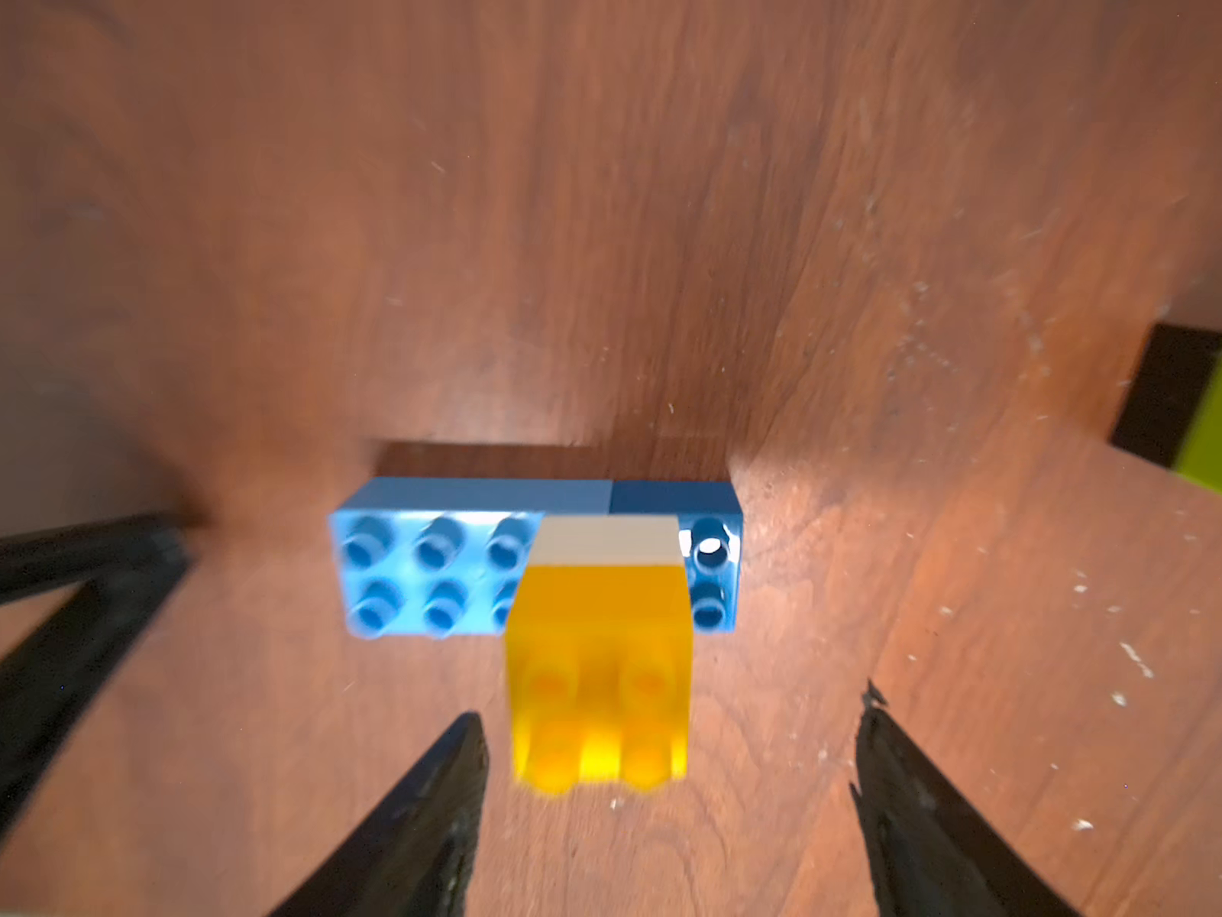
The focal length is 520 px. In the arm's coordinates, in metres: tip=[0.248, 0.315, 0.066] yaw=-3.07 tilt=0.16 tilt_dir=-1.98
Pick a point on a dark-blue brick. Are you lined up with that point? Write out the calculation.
Dark-blue brick: at (713, 576)
Spot straight below the gripper: (688, 748)
Error right in the image ≈ 0.009 m
Error up in the image ≈ 0.013 m
Image right, in the arm's axes = (cos(yaw), sin(yaw)) = (cos(-3.07), sin(-3.07)) = (-0.997, -0.072)
Image up, in the arm's axes = (-sin(yaw), cos(yaw)) = (0.072, -0.997)
Move = error right × image right + error up × image up = 0.009 × (-0.997, -0.072) + 0.013 × (0.072, -0.997) = (-0.008, -0.014) m
Target = tip + move = (0.248, 0.315) + (-0.008, -0.014) = (0.240, 0.301) m
Distance to move = √((-0.008)² + (-0.014)²) = 0.016 m
Lined up (within 0.02 m)? 0.016 < 0.02, so yes
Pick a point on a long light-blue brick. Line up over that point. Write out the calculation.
Long light-blue brick: at (434, 572)
Spot straight below the gripper: (688, 748)
Error right in the image ≈ -0.056 m
Error up in the image ≈ 0.017 m
Image right, in the arm's axes = (cos(yaw), sin(yaw)) = (cos(-3.07), sin(-3.07)) = (-0.997, -0.072)
Image up, in the arm's axes = (-sin(yaw), cos(yaw)) = (0.072, -0.997)
Move = error right × image right + error up × image up = -0.056 × (-0.997, -0.072) + 0.017 × (0.072, -0.997) = (0.057, -0.013) m
Target = tip + move = (0.248, 0.315) + (0.057, -0.013) = (0.305, 0.302) m
Distance to move = √(0.057² + (-0.013)²) = 0.058 m
Already lined up (within 0.02 m)? 0.058 ≥ 0.02, so no
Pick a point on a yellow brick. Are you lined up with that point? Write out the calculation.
Yellow brick: at (603, 635)
Spot straight below the gripper: (688, 748)
Error right in the image ≈ -0.014 m
Error up in the image ≈ 0.024 m
Image right, in the arm's axes = (cos(yaw), sin(yaw)) = (cos(-3.07), sin(-3.07)) = (-0.997, -0.072)
Image up, in the arm's axes = (-sin(yaw), cos(yaw)) = (0.072, -0.997)
Move = error right × image right + error up × image up = -0.014 × (-0.997, -0.072) + 0.024 × (0.072, -0.997) = (0.016, -0.023) m
Target = tip + move = (0.248, 0.315) + (0.016, -0.023) = (0.264, 0.292) m
Distance to move = √(0.016² + (-0.023)²) = 0.028 m
Lined up (within 0.02 m)? 0.028 ≥ 0.02, so no
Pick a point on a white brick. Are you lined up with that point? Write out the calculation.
White brick: at (612, 541)
Spot straight below the gripper: (688, 748)
Error right in the image ≈ -0.015 m
Error up in the image ≈ 0.027 m
Image right, in the arm's axes = (cos(yaw), sin(yaw)) = (cos(-3.07), sin(-3.07)) = (-0.997, -0.072)
Image up, in the arm's axes = (-sin(yaw), cos(yaw)) = (0.072, -0.997)
Move = error right × image right + error up × image up = -0.015 × (-0.997, -0.072) + 0.027 × (0.072, -0.997) = (0.017, -0.026) m
Target = tip + move = (0.248, 0.315) + (0.017, -0.026) = (0.265, 0.289) m
Distance to move = √(0.017² + (-0.026)²) = 0.031 m
Lined up (within 0.02 m)? 0.031 ≥ 0.02, so no
